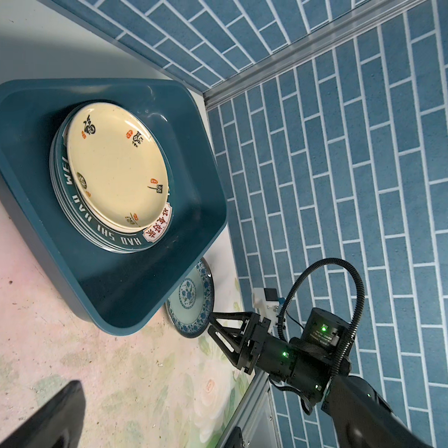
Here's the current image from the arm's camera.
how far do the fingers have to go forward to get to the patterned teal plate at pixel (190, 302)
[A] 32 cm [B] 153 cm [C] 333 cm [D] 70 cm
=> A
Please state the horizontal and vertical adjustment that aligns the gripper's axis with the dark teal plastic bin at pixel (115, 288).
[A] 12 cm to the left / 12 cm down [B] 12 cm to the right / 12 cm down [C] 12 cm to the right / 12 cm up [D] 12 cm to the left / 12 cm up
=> A
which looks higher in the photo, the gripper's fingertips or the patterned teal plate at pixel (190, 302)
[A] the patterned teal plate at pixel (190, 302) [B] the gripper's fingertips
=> A
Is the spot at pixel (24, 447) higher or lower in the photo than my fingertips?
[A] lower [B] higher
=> A
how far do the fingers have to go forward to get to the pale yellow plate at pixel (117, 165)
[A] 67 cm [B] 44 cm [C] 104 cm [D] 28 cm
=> D
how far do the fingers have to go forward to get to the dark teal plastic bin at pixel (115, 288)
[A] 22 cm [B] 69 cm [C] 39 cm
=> A
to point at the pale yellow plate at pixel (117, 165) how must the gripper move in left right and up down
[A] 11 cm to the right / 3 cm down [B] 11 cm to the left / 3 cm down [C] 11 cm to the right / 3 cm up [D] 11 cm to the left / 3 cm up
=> D
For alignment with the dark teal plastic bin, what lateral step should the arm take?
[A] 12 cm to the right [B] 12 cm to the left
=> B
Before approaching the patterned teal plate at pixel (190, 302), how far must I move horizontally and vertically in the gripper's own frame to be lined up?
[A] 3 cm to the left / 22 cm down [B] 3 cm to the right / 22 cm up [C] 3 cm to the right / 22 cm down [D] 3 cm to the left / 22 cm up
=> A
